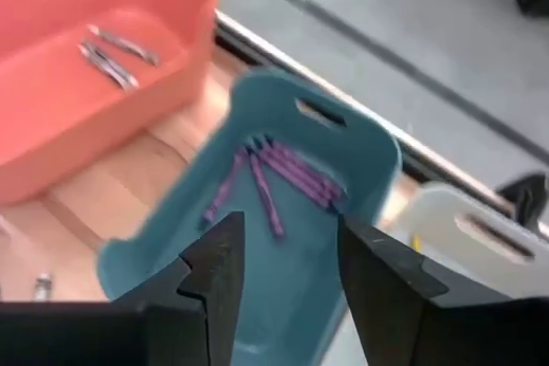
What direction should the gripper shift laterally to get farther from the purple crayon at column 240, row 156?
1. left 2. right
-> 2
From the purple crayon, is the teal plastic bin at column 292, row 311 down or up in the frame?
1. up 2. down
-> 2
